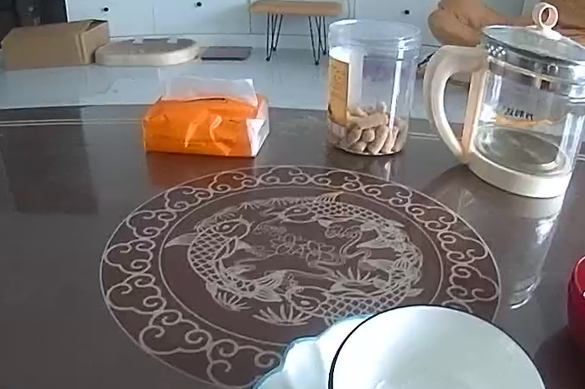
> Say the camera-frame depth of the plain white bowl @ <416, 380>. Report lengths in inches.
10.3 in
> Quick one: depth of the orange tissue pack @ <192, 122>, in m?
0.599 m
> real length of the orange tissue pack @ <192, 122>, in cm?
15.1 cm
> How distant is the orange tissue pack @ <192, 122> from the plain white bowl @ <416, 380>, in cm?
43.8 cm
